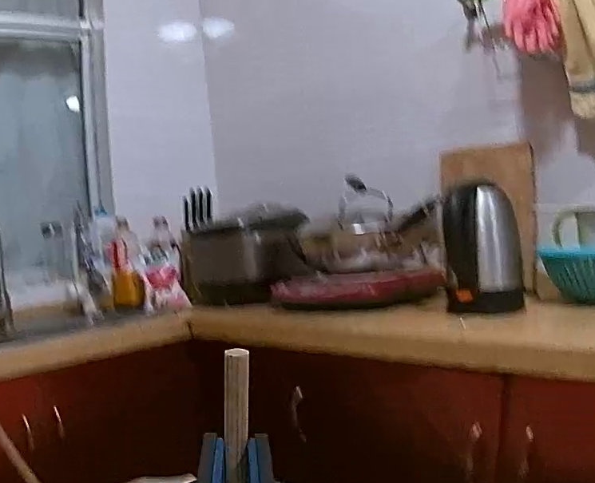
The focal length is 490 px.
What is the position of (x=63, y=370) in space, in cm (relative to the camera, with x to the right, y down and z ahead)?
(-45.7, 24.2, 86.3)

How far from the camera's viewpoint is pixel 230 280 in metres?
1.197

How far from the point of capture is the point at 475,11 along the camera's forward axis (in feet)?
3.713

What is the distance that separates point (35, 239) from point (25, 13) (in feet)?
2.856

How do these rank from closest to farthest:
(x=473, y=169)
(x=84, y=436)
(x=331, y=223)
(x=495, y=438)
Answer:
1. (x=495, y=438)
2. (x=84, y=436)
3. (x=331, y=223)
4. (x=473, y=169)

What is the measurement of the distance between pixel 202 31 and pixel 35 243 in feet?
3.603

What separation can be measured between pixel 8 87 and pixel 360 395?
1.624 meters

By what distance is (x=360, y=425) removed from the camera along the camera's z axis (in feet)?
2.522

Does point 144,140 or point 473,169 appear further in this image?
point 144,140

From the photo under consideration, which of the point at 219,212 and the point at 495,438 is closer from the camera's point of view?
the point at 495,438

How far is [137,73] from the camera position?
5.583ft

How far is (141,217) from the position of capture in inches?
59.35

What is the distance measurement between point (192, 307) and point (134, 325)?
0.240 m

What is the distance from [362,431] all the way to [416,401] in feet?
0.418

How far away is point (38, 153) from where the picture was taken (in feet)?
5.248

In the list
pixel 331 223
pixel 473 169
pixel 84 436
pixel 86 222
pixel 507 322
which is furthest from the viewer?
pixel 86 222

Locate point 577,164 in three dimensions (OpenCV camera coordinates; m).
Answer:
(0.653, -0.205, 1.014)

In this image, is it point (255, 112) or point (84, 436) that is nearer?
point (84, 436)

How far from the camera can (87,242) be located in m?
1.415

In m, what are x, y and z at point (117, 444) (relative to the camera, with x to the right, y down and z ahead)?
(-0.377, 0.421, 0.922)

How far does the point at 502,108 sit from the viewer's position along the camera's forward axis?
1.136m

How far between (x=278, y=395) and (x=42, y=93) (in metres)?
1.462

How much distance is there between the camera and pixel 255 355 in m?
0.943
